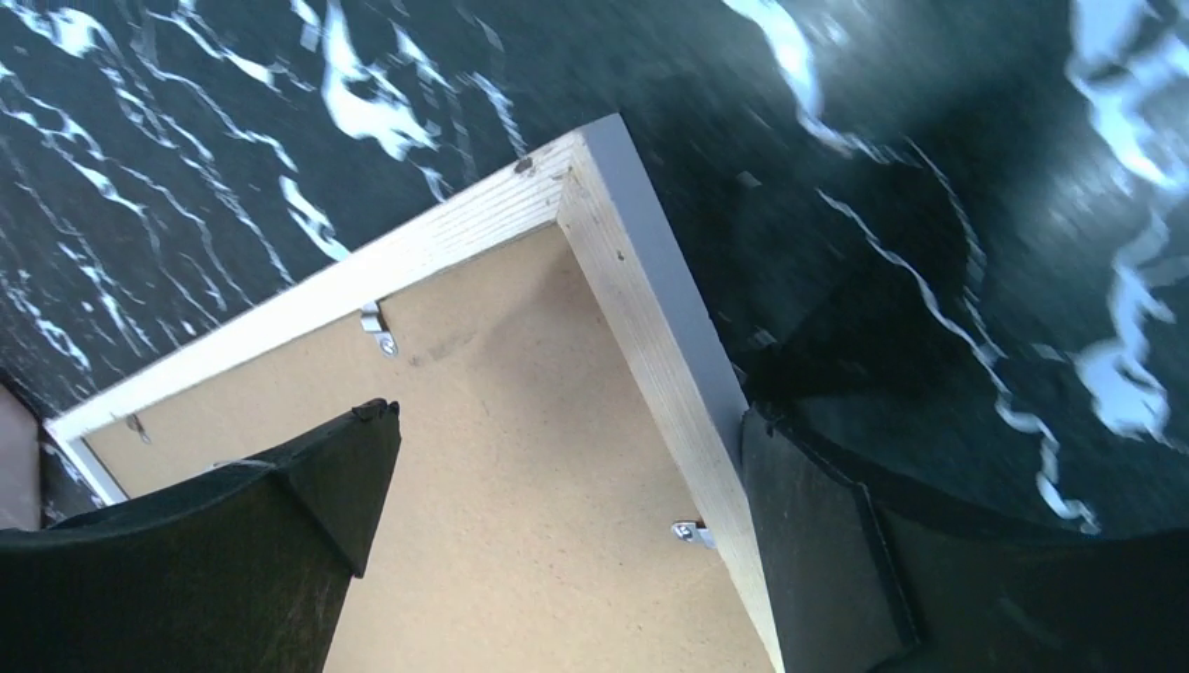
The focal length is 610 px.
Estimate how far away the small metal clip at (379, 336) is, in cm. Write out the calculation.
Actual span ~ 1.9 cm
Edges: (365, 305), (389, 356)
Span in the image = sqrt((389 - 365)**2 + (356 - 305)**2) = 56 px
Depth = focal length * actual span / span in the image = 610 * 1.9 / 56 = 20.7 cm
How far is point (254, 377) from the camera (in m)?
0.267
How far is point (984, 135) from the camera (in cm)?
11.1
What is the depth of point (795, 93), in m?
0.122
